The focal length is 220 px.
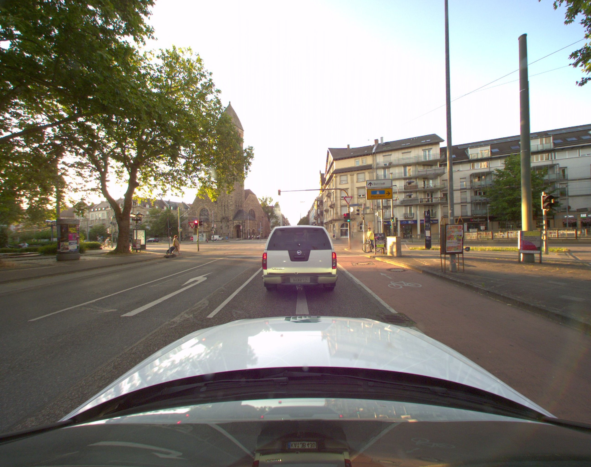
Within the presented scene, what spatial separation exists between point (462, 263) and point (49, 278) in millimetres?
16894

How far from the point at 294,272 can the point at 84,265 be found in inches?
556

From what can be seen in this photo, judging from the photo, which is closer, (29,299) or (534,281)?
(534,281)

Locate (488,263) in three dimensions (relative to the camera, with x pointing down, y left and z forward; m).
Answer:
(1.18, -7.25, 8.51)

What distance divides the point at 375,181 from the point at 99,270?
15.6m

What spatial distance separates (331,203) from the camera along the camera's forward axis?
53.8 metres

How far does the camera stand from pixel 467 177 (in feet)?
147

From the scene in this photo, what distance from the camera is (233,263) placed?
37.3 ft

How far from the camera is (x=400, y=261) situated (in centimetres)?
938

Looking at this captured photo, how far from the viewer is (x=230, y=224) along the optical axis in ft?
255

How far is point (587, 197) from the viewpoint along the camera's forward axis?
124 feet

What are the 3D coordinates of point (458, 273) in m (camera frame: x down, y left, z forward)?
(1.24, -4.84, 6.74)

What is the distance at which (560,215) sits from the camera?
1542 inches

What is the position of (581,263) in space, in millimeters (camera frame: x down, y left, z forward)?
(1175, -10914, 8565)

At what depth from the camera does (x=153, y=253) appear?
67.2 feet

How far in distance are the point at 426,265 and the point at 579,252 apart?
39.5 feet

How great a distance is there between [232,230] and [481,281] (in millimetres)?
77111

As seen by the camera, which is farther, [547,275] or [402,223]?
[402,223]

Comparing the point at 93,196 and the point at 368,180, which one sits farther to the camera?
the point at 93,196

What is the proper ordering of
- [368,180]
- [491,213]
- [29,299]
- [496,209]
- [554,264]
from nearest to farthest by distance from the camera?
[29,299] < [554,264] < [368,180] < [496,209] < [491,213]

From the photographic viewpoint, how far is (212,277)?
791 cm

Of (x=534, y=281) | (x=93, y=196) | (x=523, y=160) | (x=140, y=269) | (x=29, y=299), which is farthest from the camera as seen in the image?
(x=93, y=196)

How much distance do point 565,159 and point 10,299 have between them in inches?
2581
